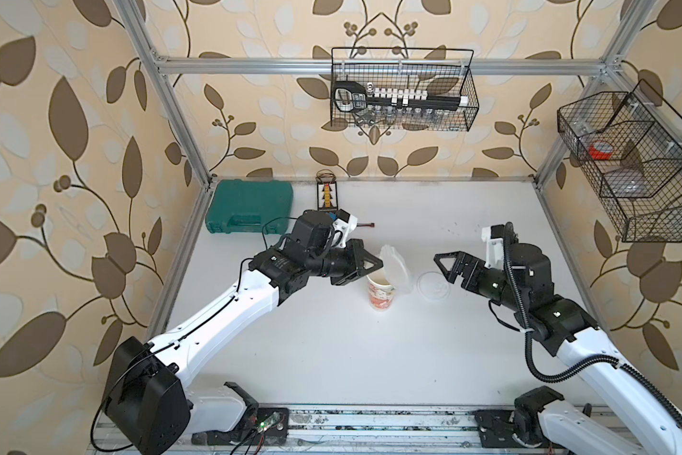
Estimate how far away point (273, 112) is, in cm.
107.5
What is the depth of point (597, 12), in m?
0.849
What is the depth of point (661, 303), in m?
0.792
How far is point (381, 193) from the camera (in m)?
1.220
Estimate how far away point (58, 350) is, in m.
0.658
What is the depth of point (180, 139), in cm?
112.0
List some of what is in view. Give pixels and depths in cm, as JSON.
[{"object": "white black connector strip", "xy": [385, 94], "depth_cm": 83.1}, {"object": "clear plastic bag in basket", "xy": [623, 181], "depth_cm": 80.6}, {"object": "black handled scissors", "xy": [354, 87], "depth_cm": 81.7}, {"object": "red item in basket", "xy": [597, 154], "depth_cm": 83.2}]
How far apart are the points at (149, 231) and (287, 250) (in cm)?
56.2
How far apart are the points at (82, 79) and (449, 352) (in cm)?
103.4
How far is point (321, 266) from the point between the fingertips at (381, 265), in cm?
15.8
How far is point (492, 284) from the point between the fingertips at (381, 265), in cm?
22.2
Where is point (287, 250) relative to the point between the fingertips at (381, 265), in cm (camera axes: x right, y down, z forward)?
-17.7, -4.4, -13.3
